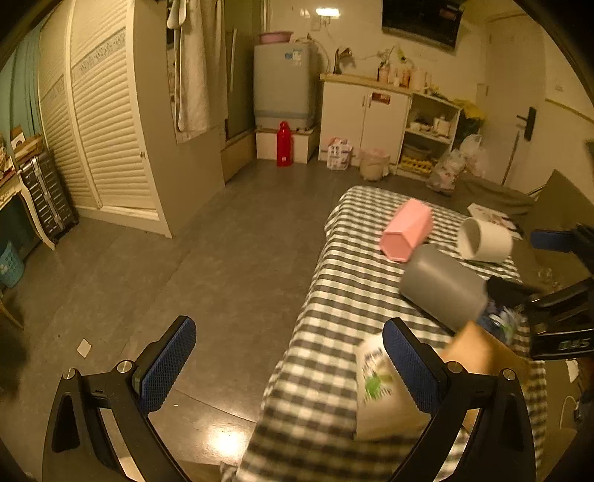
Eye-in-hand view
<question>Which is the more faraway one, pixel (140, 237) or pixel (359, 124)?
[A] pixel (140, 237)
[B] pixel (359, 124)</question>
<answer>B</answer>
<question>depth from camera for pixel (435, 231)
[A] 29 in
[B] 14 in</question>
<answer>B</answer>
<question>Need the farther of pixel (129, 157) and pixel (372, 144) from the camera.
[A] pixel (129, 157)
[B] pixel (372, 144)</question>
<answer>B</answer>
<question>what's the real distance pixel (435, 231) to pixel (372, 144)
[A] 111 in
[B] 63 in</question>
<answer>B</answer>
